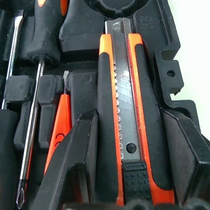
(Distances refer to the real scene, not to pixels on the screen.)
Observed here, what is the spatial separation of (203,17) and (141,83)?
0.116 meters

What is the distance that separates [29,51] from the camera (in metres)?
0.130

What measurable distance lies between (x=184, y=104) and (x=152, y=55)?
0.041m

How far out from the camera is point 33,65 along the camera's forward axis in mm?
143

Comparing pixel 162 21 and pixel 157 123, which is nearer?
pixel 157 123

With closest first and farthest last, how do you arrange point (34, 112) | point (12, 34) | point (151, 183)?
point (151, 183) → point (34, 112) → point (12, 34)

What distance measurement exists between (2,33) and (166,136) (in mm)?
154

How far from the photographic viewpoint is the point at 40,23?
0.139m

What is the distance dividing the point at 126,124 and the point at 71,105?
4.2 cm

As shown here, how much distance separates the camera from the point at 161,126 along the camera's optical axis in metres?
0.084

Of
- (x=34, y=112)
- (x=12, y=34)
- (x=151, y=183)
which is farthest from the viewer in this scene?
(x=12, y=34)

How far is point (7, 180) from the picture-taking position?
10.5cm

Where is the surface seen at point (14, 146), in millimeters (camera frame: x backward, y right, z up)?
(-112, -57, -26)

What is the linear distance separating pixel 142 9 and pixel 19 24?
0.105 meters

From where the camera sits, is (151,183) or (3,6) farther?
(3,6)

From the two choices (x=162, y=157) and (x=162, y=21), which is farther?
(x=162, y=21)

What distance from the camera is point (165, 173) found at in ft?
0.246

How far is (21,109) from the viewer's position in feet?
0.394

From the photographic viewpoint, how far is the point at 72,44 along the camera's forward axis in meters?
0.134

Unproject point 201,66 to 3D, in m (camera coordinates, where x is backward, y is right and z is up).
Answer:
(-0.137, 0.079, 0.031)

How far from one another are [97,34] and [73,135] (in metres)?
0.091

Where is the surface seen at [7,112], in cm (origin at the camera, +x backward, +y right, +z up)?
(-11.8, -6.4, -0.5)

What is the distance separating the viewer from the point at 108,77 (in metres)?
0.097
